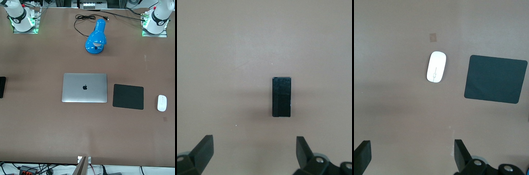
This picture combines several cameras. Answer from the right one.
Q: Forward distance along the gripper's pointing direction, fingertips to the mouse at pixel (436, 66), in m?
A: around 0.360 m
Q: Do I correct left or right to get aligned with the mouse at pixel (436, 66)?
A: right
